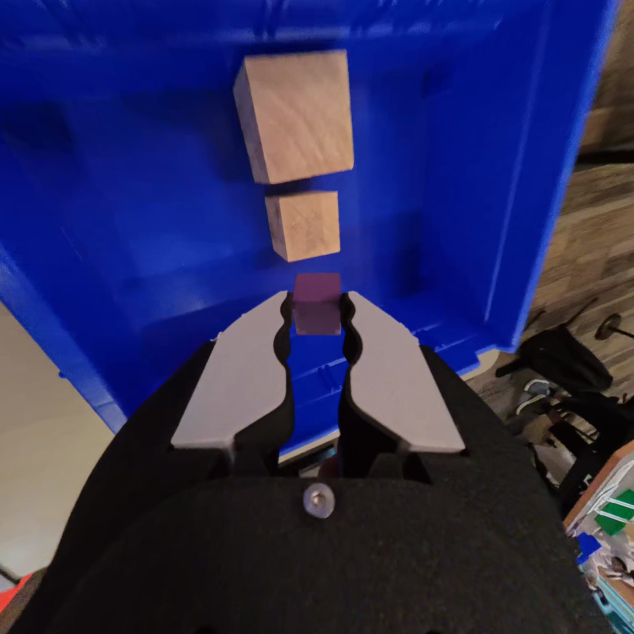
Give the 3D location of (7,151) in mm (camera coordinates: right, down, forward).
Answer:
(-155, -83, 134)

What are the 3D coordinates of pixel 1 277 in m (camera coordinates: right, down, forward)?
(-0.143, -0.018, 0.121)

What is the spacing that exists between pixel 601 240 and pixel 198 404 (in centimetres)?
240.0

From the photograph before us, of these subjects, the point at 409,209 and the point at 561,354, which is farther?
the point at 561,354

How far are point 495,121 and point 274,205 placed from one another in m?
0.15

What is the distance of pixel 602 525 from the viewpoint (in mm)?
1785

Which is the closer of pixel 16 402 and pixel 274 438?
pixel 274 438

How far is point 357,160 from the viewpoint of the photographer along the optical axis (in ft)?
0.67

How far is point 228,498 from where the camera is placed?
0.05m

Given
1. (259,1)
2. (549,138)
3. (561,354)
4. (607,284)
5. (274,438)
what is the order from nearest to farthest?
(274,438) → (259,1) → (549,138) → (561,354) → (607,284)

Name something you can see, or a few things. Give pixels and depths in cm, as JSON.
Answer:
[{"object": "blue bin", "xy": [103, 171], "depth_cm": 15.4}, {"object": "large wooden cube", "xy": [298, 116], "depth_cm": 13.2}, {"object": "small purple cube", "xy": [317, 303], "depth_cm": 13.5}, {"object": "medium wooden cube", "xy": [305, 226], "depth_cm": 16.9}]

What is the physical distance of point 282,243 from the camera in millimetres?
176

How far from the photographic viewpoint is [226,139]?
0.551 ft

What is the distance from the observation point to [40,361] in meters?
0.19

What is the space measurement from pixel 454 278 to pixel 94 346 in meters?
0.27

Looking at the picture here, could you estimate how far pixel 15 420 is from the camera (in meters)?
0.20

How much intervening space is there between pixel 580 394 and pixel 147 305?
2.41 meters

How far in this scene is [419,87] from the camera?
0.641 feet
